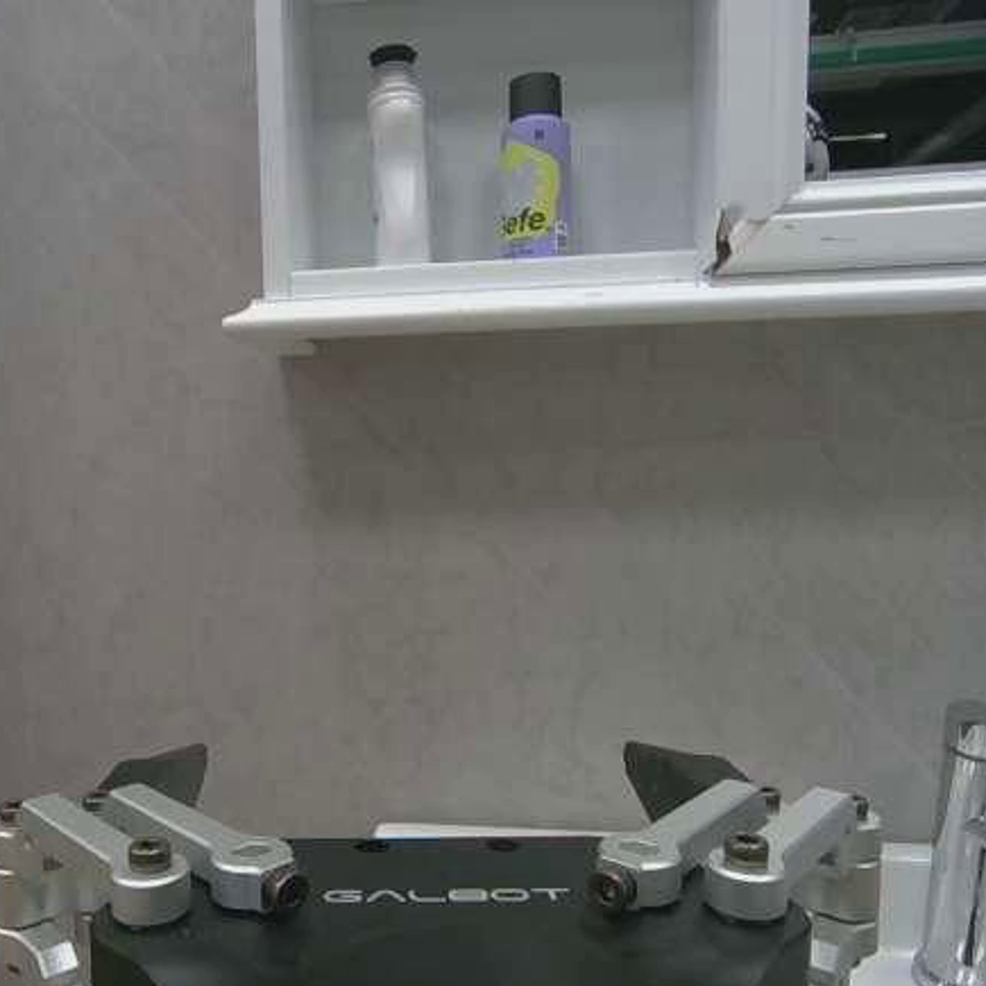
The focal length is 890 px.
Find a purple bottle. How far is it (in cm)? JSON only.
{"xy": [536, 159], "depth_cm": 53.3}
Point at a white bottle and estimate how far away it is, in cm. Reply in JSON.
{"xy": [395, 103], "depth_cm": 54.9}
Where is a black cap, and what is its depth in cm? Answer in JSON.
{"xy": [536, 91], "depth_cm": 53.3}
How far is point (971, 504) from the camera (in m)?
0.60
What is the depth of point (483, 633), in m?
0.66
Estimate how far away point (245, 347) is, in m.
0.65
